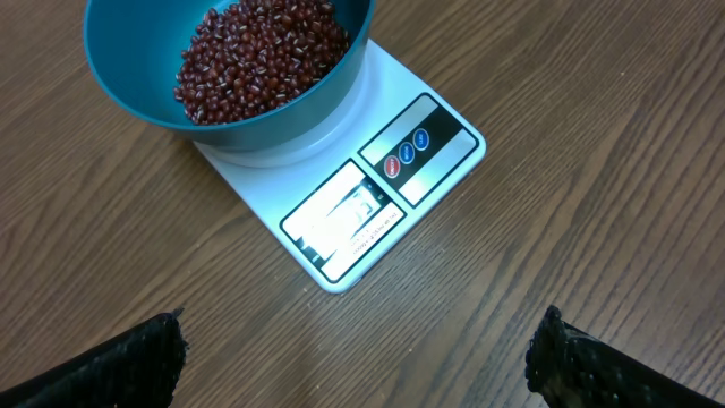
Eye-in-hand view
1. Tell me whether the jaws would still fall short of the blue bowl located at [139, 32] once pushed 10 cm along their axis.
Yes
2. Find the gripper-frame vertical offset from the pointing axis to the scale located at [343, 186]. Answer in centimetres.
down 2.7
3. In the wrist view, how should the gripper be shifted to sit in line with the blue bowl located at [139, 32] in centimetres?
left 14.4 and up 6.9
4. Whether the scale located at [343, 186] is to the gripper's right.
No
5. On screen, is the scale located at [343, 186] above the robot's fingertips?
Yes
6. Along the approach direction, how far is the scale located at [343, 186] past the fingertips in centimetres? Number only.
16.0
